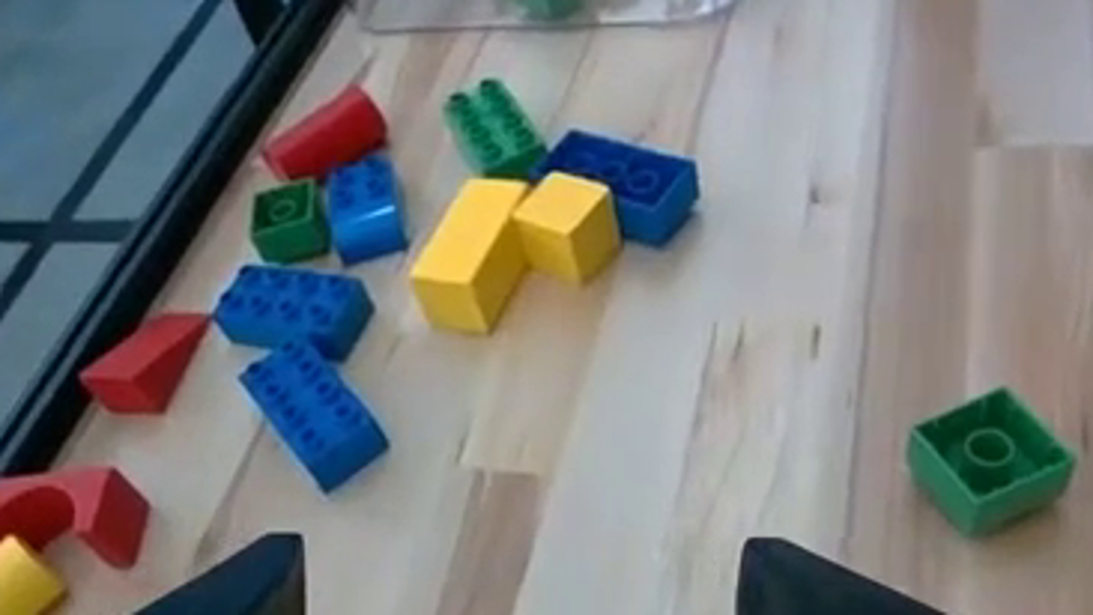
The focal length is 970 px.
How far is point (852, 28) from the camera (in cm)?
45.0
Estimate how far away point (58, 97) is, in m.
2.58
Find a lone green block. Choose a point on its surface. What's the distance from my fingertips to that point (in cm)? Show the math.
Where the fingertips would meet: at (531, 583), depth ≈ 11.0 cm
Lone green block: at (989, 455), depth ≈ 28.7 cm
Ahead = object depth − fingertip depth = 28.7 − 11.0 = 17.7 cm
Right of the fingertips ≈ 15.4 cm
Down from the fingertips ≈ -0.7 cm
Distance = √(ahead² + right² + down²) = √(17.7² + 15.4² + (-0.7)²) = 23.5 cm
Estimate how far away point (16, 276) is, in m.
2.11
